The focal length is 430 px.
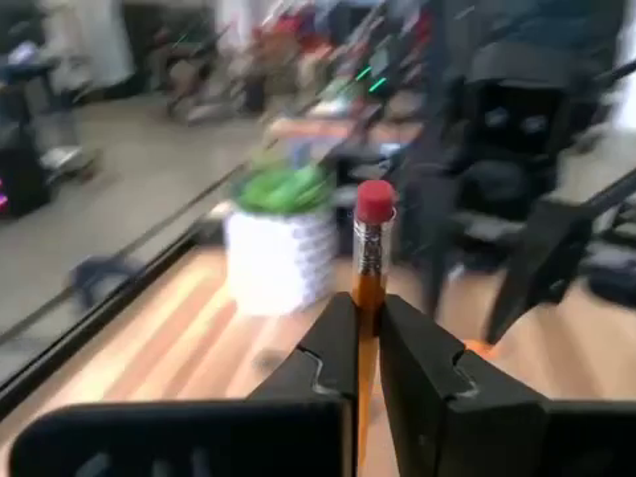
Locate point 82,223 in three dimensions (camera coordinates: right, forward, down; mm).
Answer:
(-1652, 3092, -106)

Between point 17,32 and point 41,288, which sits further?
point 17,32

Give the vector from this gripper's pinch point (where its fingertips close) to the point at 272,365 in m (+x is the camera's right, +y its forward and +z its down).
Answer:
(-0.063, 0.343, 0.113)

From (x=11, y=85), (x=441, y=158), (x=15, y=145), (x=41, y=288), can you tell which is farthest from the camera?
(x=11, y=85)

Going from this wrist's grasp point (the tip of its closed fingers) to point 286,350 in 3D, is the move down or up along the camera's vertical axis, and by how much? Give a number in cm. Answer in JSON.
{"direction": "down", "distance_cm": 10.3}

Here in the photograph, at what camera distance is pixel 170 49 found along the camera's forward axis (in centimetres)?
561.2

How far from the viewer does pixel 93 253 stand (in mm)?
2676

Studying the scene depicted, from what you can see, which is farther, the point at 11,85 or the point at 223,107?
the point at 223,107

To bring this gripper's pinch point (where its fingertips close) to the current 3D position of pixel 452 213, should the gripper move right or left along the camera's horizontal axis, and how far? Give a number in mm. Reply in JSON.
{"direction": "right", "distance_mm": 62}

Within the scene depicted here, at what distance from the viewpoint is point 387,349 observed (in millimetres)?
87

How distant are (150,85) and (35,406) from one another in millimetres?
6151

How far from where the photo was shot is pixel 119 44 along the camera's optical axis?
557.0cm

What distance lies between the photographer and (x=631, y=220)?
0.208 m

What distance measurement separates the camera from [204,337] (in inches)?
19.63

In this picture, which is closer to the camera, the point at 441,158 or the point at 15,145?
the point at 441,158

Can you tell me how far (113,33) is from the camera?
18.029 feet

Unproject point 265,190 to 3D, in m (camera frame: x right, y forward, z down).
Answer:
(-0.059, 0.492, -0.055)

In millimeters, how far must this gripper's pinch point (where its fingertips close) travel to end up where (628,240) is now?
169

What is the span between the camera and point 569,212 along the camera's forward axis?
198 millimetres

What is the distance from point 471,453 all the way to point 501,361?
44.1 centimetres

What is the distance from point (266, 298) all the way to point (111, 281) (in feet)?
0.709

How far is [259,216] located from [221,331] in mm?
142

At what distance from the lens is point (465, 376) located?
64mm

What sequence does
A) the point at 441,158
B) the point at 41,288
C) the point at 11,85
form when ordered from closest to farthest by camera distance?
the point at 441,158 < the point at 41,288 < the point at 11,85

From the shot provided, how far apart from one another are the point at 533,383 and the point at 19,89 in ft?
13.571

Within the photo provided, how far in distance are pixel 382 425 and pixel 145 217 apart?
120.59 inches

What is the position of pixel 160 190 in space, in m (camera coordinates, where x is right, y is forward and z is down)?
(-1.301, 3.635, -0.401)
